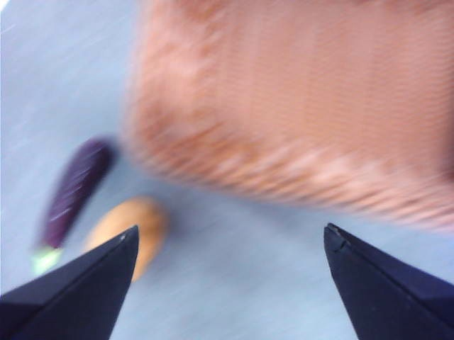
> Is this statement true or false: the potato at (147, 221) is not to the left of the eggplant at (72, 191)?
True.
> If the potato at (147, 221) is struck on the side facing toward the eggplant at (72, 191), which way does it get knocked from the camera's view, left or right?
Right.
